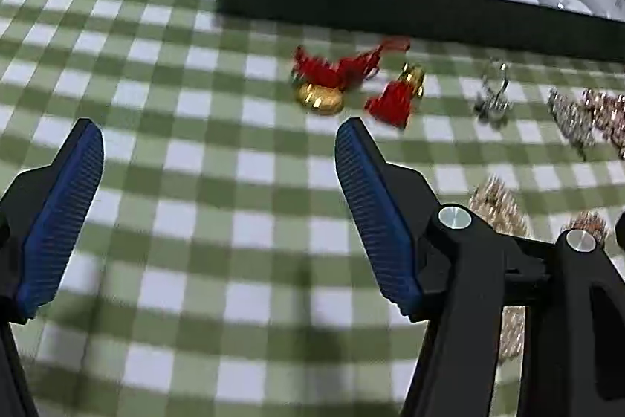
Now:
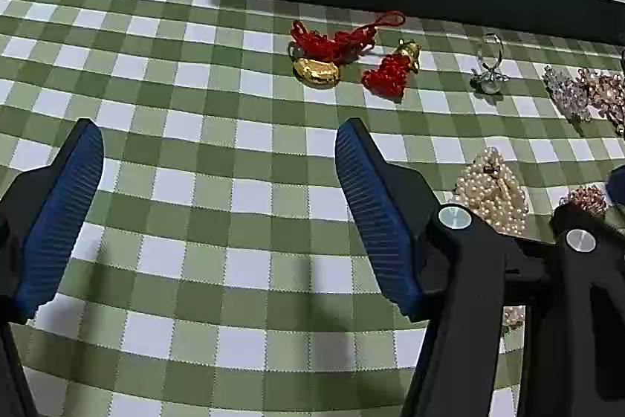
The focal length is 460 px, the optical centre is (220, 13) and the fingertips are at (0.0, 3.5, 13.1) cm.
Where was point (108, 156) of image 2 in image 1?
[109, 180]
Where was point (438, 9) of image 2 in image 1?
[443, 31]
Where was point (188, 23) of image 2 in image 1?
[190, 47]
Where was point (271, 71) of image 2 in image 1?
[274, 98]
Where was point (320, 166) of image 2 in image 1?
[322, 197]
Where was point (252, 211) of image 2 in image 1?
[253, 243]
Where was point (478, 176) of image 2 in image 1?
[481, 207]
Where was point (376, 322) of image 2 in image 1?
[373, 353]
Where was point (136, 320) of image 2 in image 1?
[138, 349]
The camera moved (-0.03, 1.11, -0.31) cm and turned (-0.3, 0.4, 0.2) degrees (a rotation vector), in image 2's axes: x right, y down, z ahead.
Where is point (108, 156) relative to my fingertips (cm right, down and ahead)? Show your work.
In image 1: (109, 180)
Lens distortion: too large to triangulate
Depth ≈ 16.8 cm
Right of the camera ≈ -4.3 cm
Down from the camera ≈ 5.5 cm
From the fingertips = (right, down, depth) - fingertips = (-4.3, 5.5, 16.8) - (0.0, 3.5, 13.1) = (-4.3, 2.0, 3.7) cm
Between the fingers? no
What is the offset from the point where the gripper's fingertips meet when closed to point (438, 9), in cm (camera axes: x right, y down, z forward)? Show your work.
In image 1: (443, 31)
Lens distortion: too large to triangulate
Depth ≈ 24.6 cm
Right of the camera ≈ 12.7 cm
Down from the camera ≈ -0.3 cm
From the fingertips = (right, down, depth) - fingertips = (12.7, -0.3, 24.6) - (0.0, 3.5, 13.1) = (12.7, -3.8, 11.5) cm
Between the fingers? no
